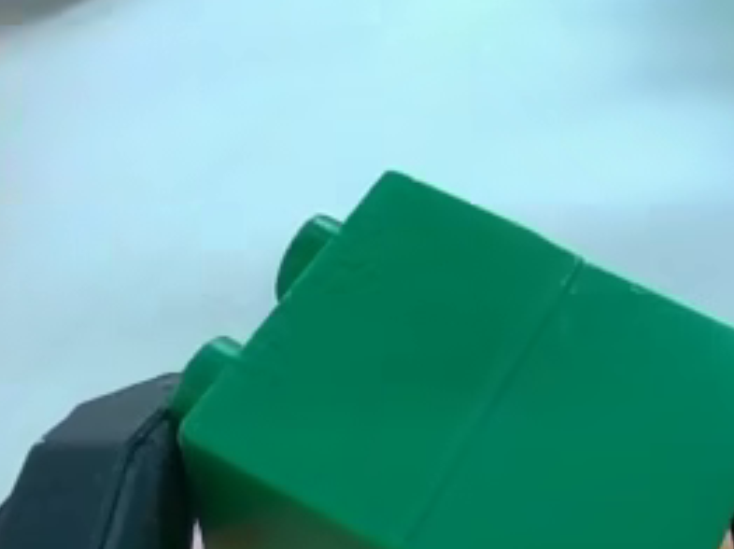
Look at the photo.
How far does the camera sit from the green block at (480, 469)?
3.4 in or so.
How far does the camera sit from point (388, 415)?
3.5 in or so.
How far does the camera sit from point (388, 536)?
3.3 in or so.
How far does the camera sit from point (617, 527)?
3.3 in or so.
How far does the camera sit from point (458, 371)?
3.6 in or so.
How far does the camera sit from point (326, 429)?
3.5 in or so.
